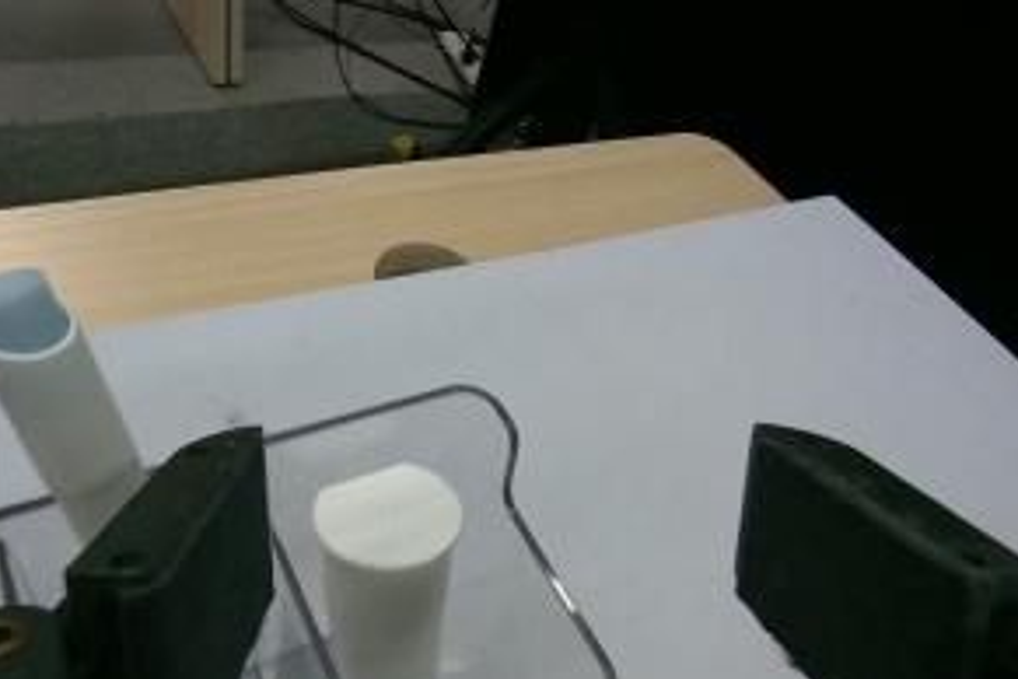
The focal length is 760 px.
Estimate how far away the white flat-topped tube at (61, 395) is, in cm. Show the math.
True size ~ 1.1 cm
Edges: (14, 422), (99, 374)
Size in pixels = sqrt((99 - 14)**2 + (422 - 374)**2) = 98 px
Distance = focal length * true size / size in pixels = 760 * 1.1 / 98 = 8.5 cm
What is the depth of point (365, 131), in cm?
154.4
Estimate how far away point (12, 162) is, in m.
1.283
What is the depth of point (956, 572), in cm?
6.4
